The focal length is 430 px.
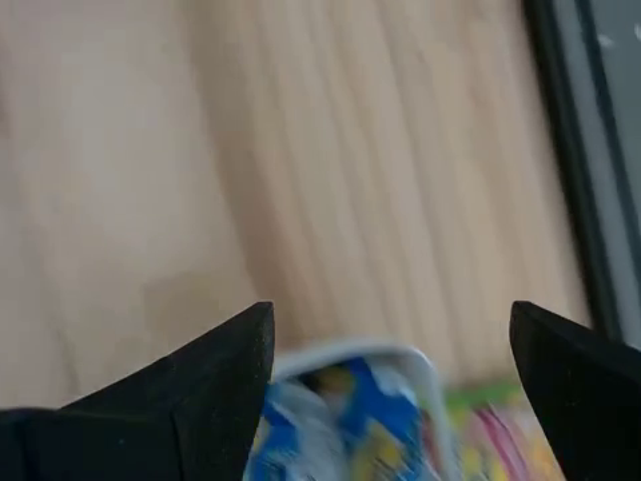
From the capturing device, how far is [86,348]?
0.28m

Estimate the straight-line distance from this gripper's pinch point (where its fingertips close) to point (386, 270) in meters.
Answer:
0.22

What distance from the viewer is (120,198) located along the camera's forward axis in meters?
0.28

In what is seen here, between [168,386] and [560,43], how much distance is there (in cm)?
41.4

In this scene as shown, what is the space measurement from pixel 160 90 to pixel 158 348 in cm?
16.7

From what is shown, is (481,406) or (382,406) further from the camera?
(481,406)

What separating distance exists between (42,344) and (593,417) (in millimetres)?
293

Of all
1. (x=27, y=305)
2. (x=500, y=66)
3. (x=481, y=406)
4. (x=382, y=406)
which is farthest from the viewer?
(x=500, y=66)

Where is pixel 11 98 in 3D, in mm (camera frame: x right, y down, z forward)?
(-184, -85, 274)

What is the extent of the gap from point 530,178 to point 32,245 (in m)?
0.36

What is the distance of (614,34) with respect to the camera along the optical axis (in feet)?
1.25

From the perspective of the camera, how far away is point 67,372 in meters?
0.27

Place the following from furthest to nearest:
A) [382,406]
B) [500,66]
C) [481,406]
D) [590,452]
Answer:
[500,66]
[481,406]
[382,406]
[590,452]

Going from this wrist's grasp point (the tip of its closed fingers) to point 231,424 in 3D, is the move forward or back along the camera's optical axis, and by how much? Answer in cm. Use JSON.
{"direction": "back", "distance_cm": 2.8}

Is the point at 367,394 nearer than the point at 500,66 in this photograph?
Yes

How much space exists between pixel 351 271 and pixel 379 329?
4.8 centimetres

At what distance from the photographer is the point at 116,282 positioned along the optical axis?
0.921 feet

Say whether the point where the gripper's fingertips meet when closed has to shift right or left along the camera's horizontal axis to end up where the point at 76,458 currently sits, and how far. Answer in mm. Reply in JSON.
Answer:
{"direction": "left", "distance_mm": 43}

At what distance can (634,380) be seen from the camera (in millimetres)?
61

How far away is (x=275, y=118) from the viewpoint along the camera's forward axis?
0.31m

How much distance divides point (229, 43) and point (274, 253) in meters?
0.15

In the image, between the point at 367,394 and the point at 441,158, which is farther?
the point at 441,158

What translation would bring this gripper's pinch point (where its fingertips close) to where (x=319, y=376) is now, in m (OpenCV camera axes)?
(-0.020, 0.062, 0.152)

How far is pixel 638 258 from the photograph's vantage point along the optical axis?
1.219 feet

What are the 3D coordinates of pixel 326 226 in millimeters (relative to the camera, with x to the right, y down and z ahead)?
(5, -10, 313)

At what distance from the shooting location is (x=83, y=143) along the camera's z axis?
28.1 centimetres

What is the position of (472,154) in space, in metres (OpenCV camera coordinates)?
(0.124, -0.070, 0.343)
